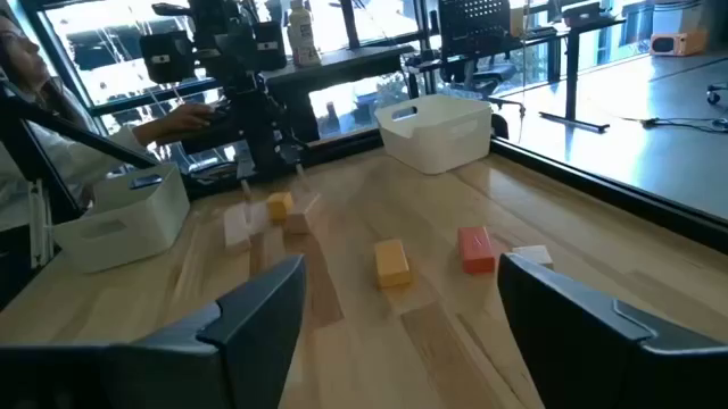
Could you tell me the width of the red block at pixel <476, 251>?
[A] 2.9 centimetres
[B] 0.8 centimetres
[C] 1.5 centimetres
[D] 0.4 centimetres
A
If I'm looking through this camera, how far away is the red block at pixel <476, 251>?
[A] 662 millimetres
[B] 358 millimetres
B
